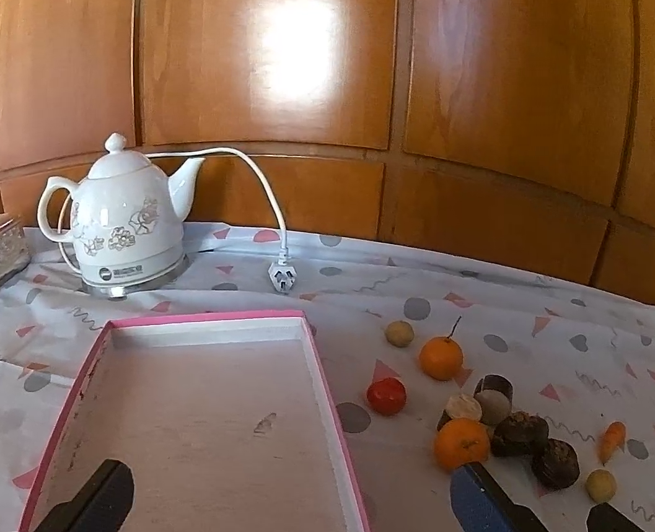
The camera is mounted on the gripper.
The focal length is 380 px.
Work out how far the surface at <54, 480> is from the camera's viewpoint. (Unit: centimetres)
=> It's about 16.0 centimetres away.
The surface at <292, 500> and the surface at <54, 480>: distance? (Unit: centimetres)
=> Roughly 15.3 centimetres.
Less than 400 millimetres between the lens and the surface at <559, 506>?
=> Yes
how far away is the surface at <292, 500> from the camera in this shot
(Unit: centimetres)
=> Estimated at 19.1 centimetres.
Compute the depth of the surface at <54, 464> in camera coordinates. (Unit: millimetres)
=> About 166 millimetres from the camera.
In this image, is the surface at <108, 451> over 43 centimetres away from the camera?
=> No
